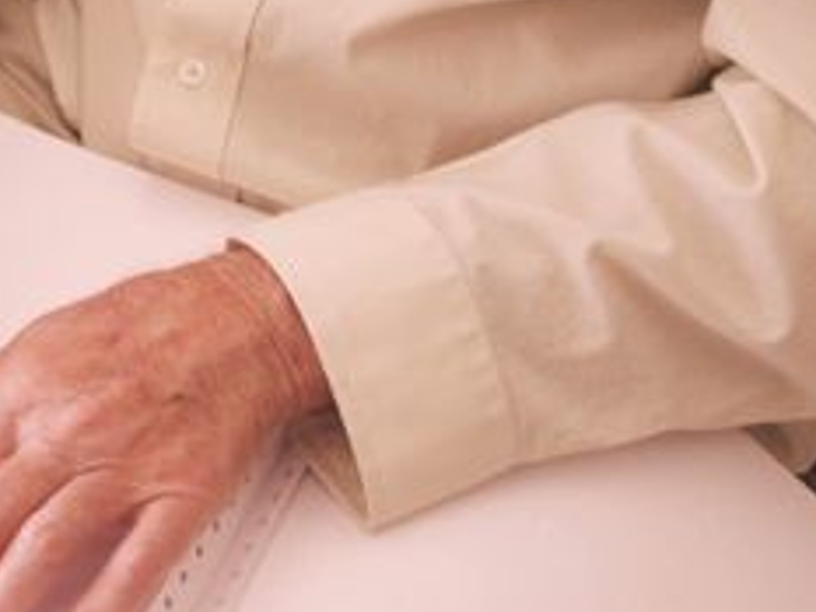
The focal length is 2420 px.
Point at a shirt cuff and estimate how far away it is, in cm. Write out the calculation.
Location: (390, 354)
Opposite edges: (337, 201), (443, 498)
Apparent span = √((443 − 337)² + (498 − 201)²) = 315 px
Real span ≈ 10.3 cm
Distance = focal length × real span / apparent span = 2420 × 10.3 / 315 = 79.1 cm
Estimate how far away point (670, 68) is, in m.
0.876
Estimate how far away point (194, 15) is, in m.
0.886
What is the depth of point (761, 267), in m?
0.794
